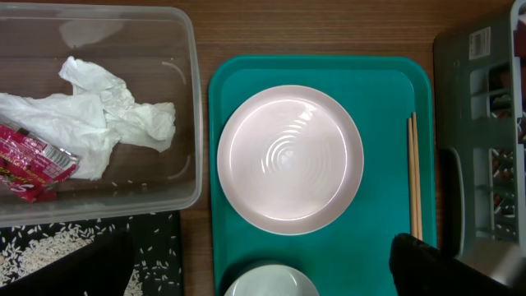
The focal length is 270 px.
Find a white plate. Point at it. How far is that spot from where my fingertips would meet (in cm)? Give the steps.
Where the fingertips would meet: at (260, 243), depth ≈ 9.5 cm
White plate: at (291, 149), depth ≈ 34.8 cm
Forward = object depth - fingertip depth = 34.8 - 9.5 = 25.3 cm
Right of the fingertips ≈ 3.7 cm
Down from the fingertips ≈ -3.4 cm
Distance = √(forward² + right² + down²) = √(25.3² + 3.7² + (-3.4)²) = 25.8 cm
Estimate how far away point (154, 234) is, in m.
0.328
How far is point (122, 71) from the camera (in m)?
0.325
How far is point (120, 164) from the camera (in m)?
0.324
